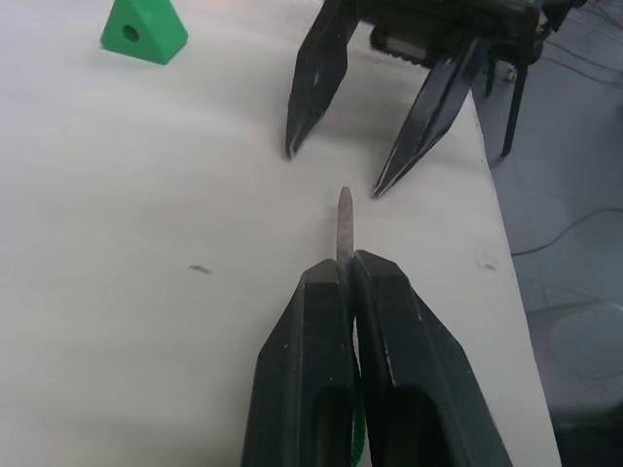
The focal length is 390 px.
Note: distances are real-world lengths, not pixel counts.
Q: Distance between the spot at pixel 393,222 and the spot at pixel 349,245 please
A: approx. 2.7 cm
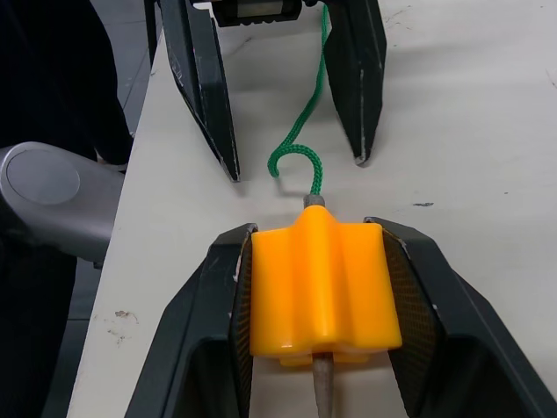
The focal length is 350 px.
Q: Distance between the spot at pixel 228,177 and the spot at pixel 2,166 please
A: approx. 24.8 cm
